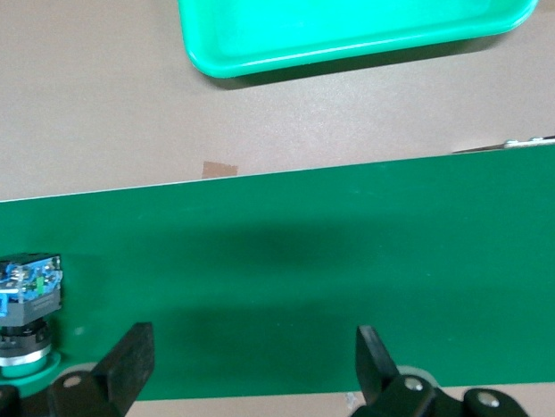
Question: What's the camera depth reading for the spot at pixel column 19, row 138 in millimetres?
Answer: 303

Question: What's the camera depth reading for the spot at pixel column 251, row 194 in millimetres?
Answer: 218

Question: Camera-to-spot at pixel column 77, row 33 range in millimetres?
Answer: 289

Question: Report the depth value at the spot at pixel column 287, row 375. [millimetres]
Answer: 227

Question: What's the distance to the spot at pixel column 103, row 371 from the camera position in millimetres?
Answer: 114

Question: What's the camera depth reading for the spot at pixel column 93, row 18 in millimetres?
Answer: 286

